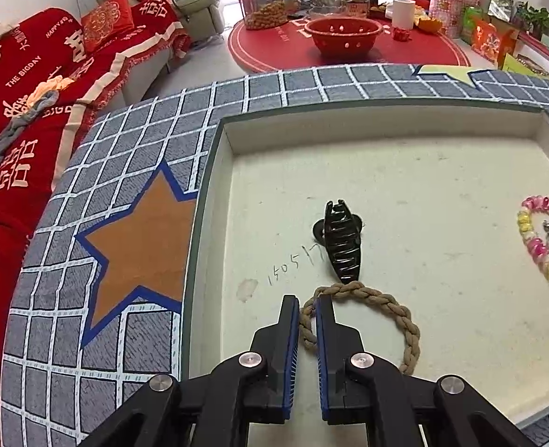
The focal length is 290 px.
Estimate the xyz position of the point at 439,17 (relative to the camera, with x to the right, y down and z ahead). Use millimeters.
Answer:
(1237, -1663, 1588)

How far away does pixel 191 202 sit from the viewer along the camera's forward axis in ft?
0.67

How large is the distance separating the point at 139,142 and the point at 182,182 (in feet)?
0.34

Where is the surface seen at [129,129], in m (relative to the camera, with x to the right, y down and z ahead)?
(-0.174, -0.110, 0.300)

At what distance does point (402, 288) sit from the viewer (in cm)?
13.5

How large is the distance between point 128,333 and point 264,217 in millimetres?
112

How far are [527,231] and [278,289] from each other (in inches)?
6.28

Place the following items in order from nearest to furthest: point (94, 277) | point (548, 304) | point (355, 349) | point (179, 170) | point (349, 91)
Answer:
point (355, 349) < point (548, 304) < point (94, 277) < point (179, 170) < point (349, 91)

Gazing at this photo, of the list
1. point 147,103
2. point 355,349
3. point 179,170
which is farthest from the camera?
point 147,103

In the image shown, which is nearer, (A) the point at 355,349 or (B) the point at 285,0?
(A) the point at 355,349

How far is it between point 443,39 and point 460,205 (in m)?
0.83

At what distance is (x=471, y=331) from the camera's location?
11.3cm

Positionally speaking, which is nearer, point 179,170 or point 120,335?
point 120,335

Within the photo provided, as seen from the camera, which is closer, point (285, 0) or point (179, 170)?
point (179, 170)

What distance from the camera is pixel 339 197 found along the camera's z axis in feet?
0.58

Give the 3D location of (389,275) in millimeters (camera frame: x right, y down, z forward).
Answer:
(60, 27, 141)

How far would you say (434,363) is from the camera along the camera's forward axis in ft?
0.36

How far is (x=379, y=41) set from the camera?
63.6 cm

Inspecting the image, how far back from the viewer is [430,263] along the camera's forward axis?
140 mm

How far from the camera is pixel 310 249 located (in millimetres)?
161

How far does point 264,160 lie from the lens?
21.1 cm

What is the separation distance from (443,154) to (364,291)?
131 millimetres

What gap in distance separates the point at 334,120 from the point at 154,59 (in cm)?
169.3
